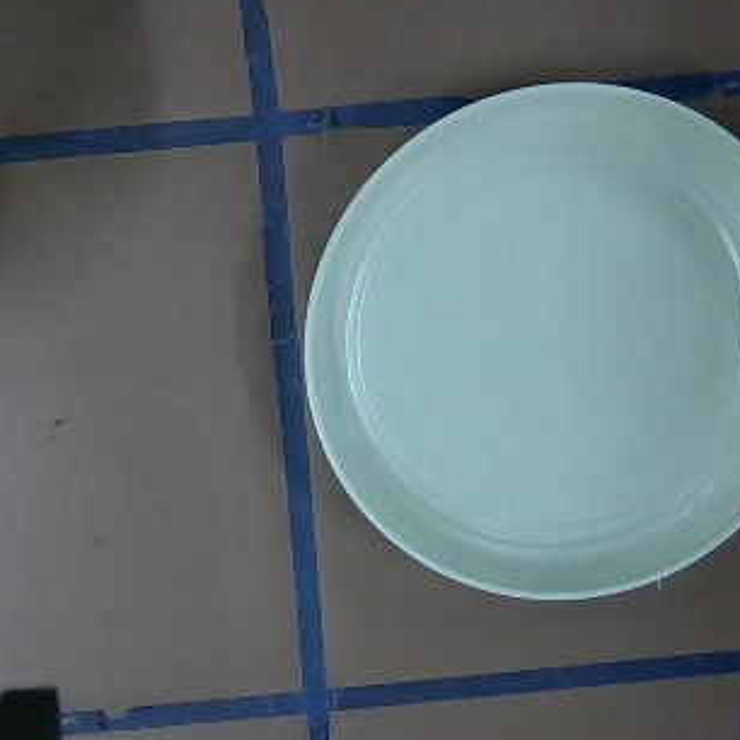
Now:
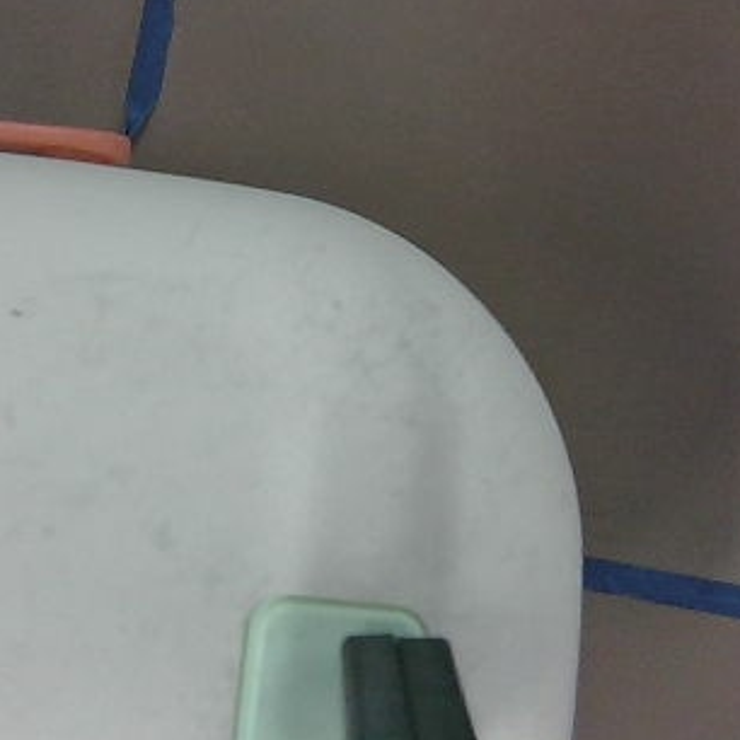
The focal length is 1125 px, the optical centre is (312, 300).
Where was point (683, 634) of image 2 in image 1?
[138, 172]
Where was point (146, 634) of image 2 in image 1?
out of view
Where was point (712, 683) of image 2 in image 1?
[170, 202]
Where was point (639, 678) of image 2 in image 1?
[115, 214]
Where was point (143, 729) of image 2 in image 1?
out of view
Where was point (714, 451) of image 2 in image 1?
[119, 22]
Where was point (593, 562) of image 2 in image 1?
[53, 135]
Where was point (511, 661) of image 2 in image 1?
out of view
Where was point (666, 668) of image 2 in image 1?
[133, 201]
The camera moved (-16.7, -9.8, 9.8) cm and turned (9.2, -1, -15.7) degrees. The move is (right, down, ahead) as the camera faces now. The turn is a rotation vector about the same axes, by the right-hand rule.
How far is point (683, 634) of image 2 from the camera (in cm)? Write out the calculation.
Match in image 1: (138, 172)
Lens distortion: small
With the camera's turn undone = (138, 172) rotated by (-9.2, 1, 15.7) degrees = (175, 312)
Shift in x = 175 − 683 = -508 px
Pixels from centre = 175 − 312 = -137 px
Depth = (focal length × move right − pixels from centre × move ahead) / shift = (1125 × (-16.7) − (-137) × 9.8) / (-508) = (-18787.5 − (-1342.6)) / (-508) = -17444.9 / (-508) = 34.3 cm
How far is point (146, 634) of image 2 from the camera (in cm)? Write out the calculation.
Match in image 1: out of view, so can't triangulate
Depth ≈ 15.9 cm
